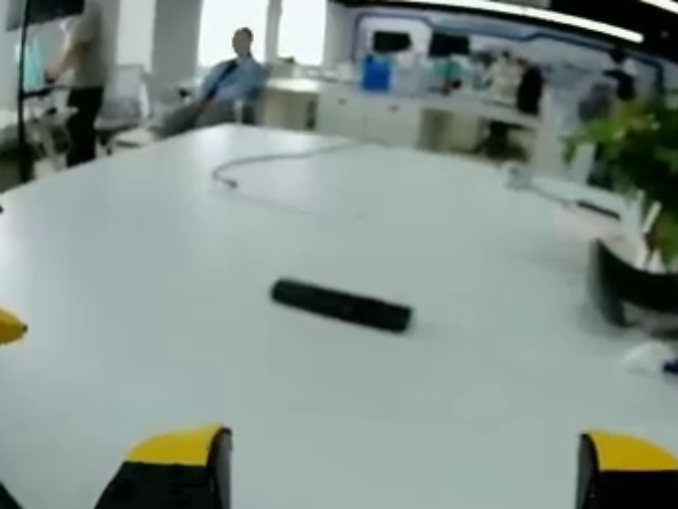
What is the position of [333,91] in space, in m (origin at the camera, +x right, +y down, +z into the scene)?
(-0.067, -1.193, 2.897)

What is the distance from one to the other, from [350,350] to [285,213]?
1.127 ft

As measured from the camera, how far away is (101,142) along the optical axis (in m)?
2.68

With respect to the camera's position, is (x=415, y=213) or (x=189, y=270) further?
(x=415, y=213)

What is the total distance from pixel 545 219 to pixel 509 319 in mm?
373

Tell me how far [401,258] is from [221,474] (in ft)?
1.50

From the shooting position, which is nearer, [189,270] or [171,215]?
[189,270]

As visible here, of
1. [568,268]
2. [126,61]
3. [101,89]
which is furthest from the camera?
[126,61]

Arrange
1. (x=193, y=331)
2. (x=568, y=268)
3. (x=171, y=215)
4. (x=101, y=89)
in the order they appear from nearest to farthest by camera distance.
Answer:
(x=193, y=331) < (x=568, y=268) < (x=171, y=215) < (x=101, y=89)

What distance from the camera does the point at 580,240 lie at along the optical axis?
2.050 feet

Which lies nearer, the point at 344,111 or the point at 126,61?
the point at 344,111

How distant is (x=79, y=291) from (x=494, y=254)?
0.55m

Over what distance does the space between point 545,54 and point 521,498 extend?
5459mm

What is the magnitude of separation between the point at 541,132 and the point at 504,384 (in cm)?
268.7

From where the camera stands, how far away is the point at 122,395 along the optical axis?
0.958ft

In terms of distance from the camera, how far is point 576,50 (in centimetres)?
412.0

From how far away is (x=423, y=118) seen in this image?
273.4 cm

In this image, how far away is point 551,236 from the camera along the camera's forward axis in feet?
2.07

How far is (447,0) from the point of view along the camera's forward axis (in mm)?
4540

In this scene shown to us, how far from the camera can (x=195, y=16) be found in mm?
3809

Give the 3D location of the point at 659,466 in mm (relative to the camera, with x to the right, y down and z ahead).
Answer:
(77, 56, 71)

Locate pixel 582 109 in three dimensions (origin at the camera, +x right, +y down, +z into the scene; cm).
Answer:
(196.4, -119.5, 282.6)

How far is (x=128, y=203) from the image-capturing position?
667 millimetres
